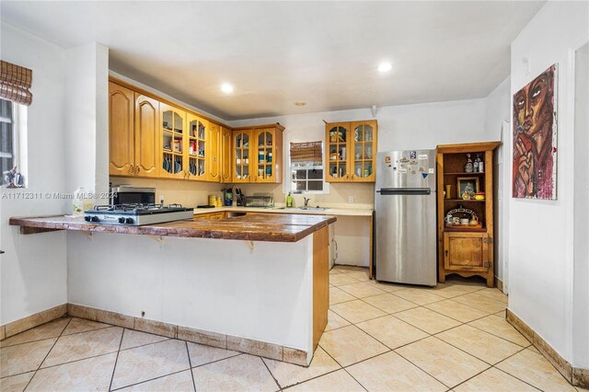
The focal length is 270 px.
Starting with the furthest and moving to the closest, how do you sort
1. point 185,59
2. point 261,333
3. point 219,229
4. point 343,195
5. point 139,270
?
point 343,195, point 185,59, point 139,270, point 261,333, point 219,229

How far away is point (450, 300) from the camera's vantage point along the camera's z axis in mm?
3023

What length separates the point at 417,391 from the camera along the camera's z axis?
1588 millimetres

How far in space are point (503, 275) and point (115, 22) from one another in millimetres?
4677

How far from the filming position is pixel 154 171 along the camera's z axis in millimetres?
3199

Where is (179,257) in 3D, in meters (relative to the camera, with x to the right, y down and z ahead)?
(-0.90, 0.48, 2.12)

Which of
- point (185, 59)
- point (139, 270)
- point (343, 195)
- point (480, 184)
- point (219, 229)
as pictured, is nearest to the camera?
point (219, 229)

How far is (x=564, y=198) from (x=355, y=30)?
192cm

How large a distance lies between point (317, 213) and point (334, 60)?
2007mm

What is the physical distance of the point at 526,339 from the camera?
84.7 inches

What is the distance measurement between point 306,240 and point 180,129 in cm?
273

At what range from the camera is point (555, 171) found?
1.81 m

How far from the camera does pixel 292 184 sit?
480cm

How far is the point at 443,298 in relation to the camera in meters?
3.08

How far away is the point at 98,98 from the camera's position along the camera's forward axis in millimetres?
2469

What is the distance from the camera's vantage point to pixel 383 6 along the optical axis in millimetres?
1972

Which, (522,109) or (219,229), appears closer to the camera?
(219,229)

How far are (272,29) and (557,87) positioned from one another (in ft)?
6.80

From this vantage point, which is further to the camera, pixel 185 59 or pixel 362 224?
pixel 362 224

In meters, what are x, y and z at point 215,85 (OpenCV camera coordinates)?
(-0.99, -1.39, 3.43)

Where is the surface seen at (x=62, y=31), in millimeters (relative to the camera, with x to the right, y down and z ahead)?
(-1956, -1382, 2295)

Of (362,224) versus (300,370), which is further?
(362,224)

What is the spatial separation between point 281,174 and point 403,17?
9.96 ft
